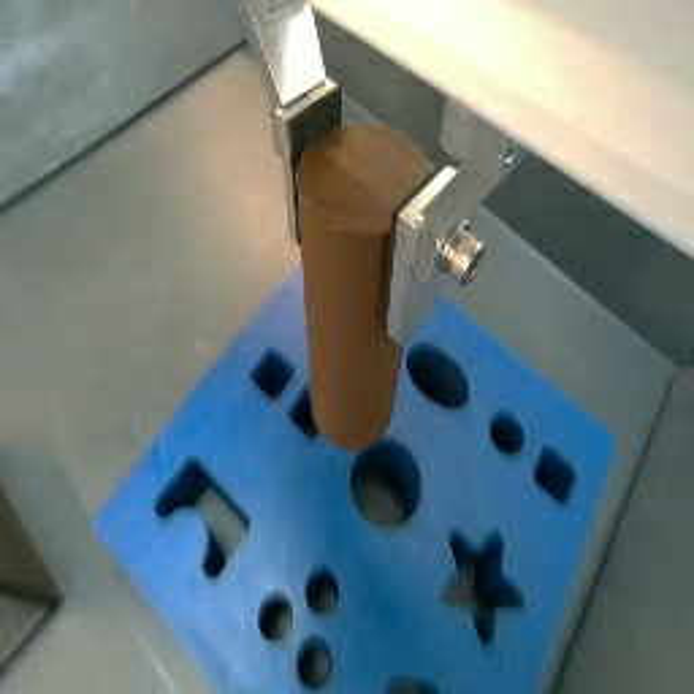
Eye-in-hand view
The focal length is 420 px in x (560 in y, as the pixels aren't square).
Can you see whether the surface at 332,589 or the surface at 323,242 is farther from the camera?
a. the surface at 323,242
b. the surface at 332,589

b

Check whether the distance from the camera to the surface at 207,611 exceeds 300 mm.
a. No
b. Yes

a

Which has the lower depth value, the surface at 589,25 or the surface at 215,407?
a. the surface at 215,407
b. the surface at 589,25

b

